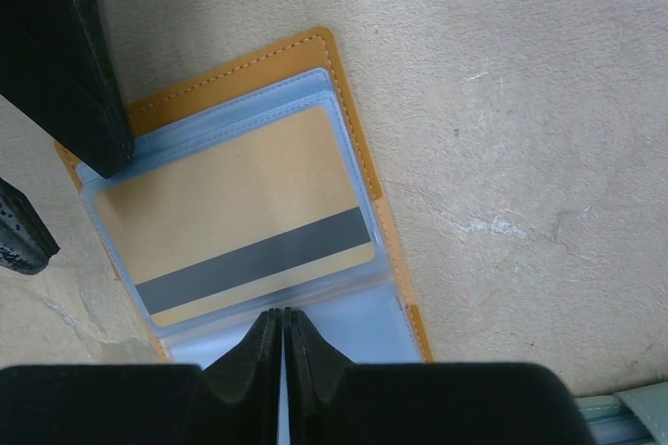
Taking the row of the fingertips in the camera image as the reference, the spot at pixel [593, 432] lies below it.
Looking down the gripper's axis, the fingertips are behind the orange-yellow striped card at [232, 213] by 25mm.
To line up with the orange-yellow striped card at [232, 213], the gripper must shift left.
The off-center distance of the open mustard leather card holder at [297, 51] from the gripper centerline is 6mm right.
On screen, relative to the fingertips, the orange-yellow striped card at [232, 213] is higher.
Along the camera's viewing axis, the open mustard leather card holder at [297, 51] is 129mm out.
